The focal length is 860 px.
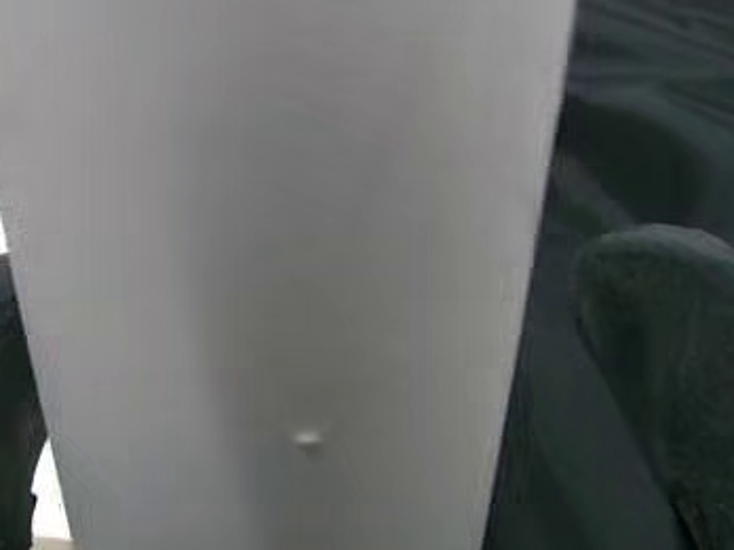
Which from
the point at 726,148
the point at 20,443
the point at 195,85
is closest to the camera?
the point at 195,85

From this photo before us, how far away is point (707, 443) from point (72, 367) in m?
0.054

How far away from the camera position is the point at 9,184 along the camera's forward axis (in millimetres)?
60

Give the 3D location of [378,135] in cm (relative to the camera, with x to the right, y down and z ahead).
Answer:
(0.1, -1.0, 5.8)

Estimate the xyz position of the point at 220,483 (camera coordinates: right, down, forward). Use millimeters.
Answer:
(-11, 16, 67)

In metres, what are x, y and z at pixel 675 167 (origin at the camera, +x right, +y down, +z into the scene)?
(0.103, -0.037, 0.298)

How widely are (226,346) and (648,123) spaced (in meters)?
0.301

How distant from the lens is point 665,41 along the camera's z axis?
1.376 feet

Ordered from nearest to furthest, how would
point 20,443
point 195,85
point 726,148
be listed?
1. point 195,85
2. point 20,443
3. point 726,148

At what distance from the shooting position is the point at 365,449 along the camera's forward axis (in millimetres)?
71

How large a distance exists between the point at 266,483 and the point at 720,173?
0.264 metres

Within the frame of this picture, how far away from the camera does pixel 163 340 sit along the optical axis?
6.1 cm

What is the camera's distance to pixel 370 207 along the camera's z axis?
60 millimetres

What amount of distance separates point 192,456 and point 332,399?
12 millimetres

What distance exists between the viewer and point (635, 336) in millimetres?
91

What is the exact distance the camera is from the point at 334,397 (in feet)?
0.215

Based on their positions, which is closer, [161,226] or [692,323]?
[161,226]

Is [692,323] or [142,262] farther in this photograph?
[692,323]

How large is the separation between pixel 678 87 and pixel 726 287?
0.312 meters

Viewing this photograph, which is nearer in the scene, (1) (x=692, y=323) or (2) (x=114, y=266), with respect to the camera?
(2) (x=114, y=266)

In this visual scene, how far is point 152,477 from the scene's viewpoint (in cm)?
6.8

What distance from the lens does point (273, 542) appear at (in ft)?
0.231

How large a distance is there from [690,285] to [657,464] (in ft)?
0.059
